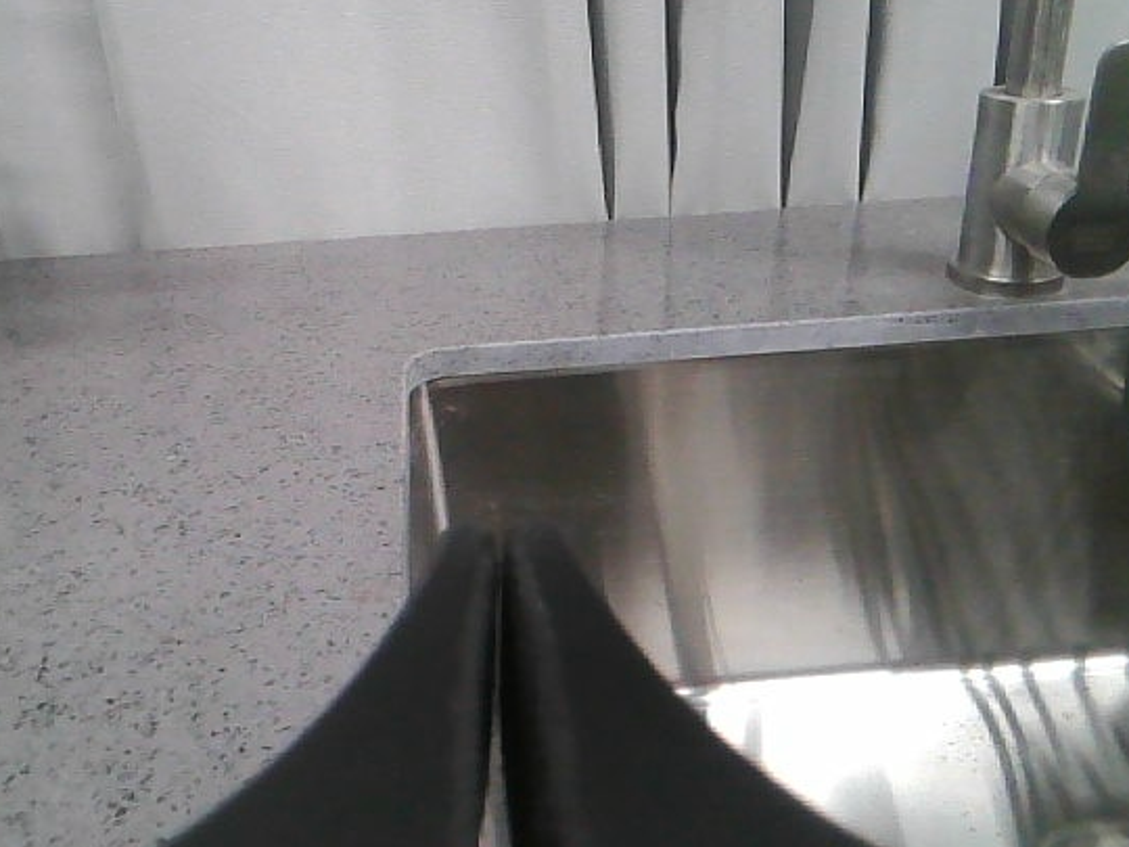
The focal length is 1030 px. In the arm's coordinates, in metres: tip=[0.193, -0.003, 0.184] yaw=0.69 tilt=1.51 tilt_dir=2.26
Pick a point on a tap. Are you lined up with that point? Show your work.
Tap: pixel (1052, 212)
Spot straight below the gripper: below the image
Error right in the image ≈ 0.238 m
Error up in the image ≈ 0.325 m
Image right, in the arm's axes = (cos(yaw), sin(yaw)) = (cos(0.69), sin(0.69)) = (0.771, 0.637)
Image up, in the arm's axes = (-sin(yaw), cos(yaw)) = (-0.637, 0.771)
Move = error right × image right + error up × image up = 0.238 × (0.771, 0.637) + 0.325 × (-0.637, 0.771) = (-0.024, 0.402) m
New position = tip + move = (0.193, -0.003) + (-0.024, 0.402) = (0.169, 0.399) m
Distance to move = √((-0.024)² + 0.402²) = 0.403 m
Lined up (within 0.02 m)? 0.403 ≥ 0.02, so no
